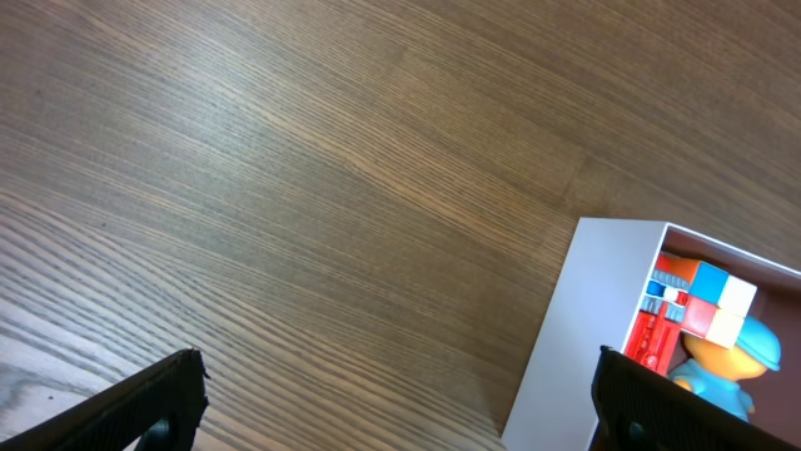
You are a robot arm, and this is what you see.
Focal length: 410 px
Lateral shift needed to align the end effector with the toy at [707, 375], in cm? Roughly 23.7 cm to the right for the toy at [707, 375].
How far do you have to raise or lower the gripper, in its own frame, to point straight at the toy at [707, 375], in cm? The TCP, moving up or down in the gripper's own frame to center on the toy at [707, 375], needs to go 16.7 cm down.
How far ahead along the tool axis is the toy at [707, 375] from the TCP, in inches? 6.2 in in the pointing direction.
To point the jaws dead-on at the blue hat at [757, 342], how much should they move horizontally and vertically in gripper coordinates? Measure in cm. In the gripper frame, pointing the fingers straight at the blue hat at [757, 342] calls for a shift of 26.1 cm to the right and 13.3 cm down.
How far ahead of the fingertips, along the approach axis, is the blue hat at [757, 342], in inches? 6.2 in ahead.
